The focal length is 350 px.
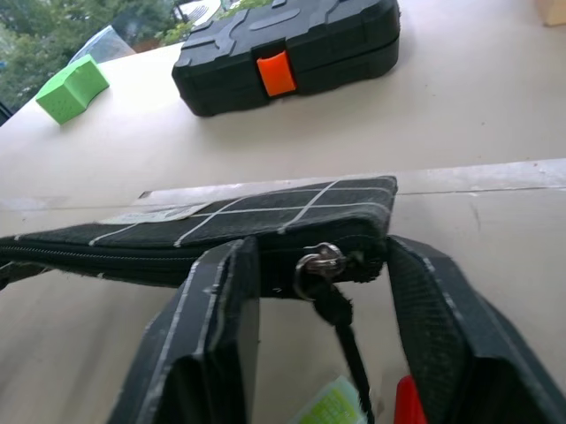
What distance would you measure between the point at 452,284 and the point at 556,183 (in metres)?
0.178

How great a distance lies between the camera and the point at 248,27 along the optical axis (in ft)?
1.154

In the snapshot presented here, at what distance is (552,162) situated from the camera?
202 millimetres

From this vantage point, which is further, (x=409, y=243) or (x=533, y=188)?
(x=533, y=188)

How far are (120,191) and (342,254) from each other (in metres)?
0.310

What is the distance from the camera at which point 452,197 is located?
0.688ft

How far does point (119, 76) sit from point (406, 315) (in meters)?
0.618

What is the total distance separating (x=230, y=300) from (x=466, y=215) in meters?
0.178

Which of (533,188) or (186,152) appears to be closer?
(533,188)

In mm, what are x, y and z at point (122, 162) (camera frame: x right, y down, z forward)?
(-172, -56, 380)

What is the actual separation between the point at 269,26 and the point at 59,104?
35.7 centimetres

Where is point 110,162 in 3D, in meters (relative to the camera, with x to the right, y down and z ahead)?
(-0.189, -0.056, 0.389)

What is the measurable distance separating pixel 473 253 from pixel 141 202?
270mm

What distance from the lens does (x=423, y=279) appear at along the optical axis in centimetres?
7.1

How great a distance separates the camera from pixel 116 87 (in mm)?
540

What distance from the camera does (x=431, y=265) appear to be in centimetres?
7.2

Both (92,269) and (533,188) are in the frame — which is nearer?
(92,269)

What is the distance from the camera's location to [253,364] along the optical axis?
72mm

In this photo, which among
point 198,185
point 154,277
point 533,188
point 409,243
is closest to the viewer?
point 409,243

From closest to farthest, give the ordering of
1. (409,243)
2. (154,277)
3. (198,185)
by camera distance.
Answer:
1. (409,243)
2. (154,277)
3. (198,185)

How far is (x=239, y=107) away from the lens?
362 mm

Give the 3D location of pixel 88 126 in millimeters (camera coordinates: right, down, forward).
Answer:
(-267, -121, 484)

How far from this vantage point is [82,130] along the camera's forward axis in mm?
482
